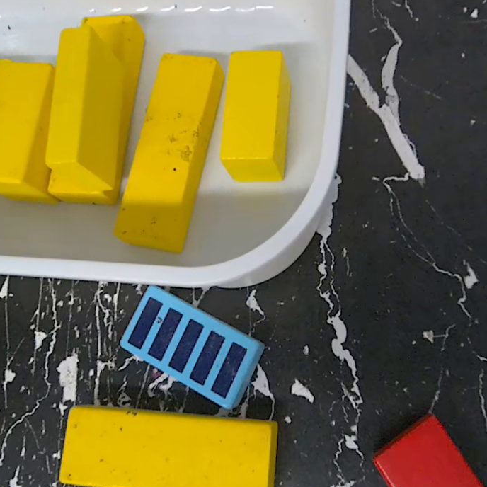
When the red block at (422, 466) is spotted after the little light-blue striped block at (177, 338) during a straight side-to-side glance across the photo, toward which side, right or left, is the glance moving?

Right

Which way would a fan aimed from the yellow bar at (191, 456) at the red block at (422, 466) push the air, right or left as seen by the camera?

Right

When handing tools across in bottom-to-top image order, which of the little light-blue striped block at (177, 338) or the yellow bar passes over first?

The yellow bar

